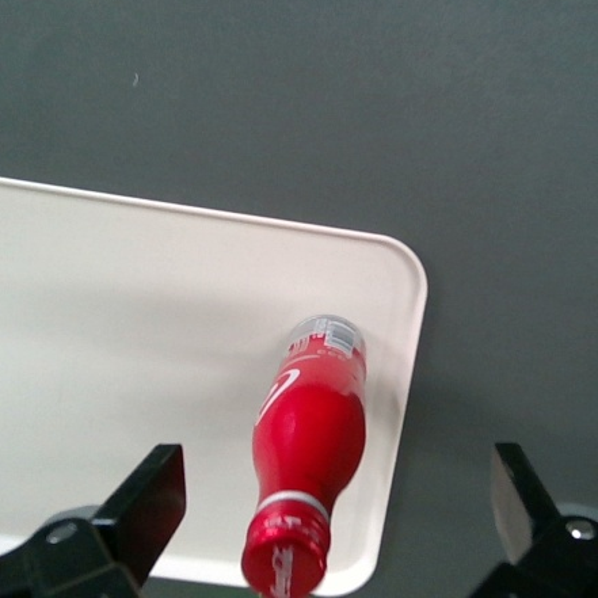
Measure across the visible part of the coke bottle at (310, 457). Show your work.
Real size ≈ 4.1 cm
Opposite edges: (252, 452), (359, 462)
Apparent size = sqrt((359 - 252)^2 + (462 - 452)^2) = 107 px
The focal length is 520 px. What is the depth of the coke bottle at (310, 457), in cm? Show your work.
Depth = focal length * real size / apparent size = 520 * 4.1 / 107 = 19.9 cm
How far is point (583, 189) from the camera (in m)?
0.308
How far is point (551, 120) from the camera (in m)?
0.300
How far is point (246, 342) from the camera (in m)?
0.323
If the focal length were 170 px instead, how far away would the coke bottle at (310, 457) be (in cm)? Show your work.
Depth = focal length * real size / apparent size = 170 * 4.1 / 107 = 6.5 cm
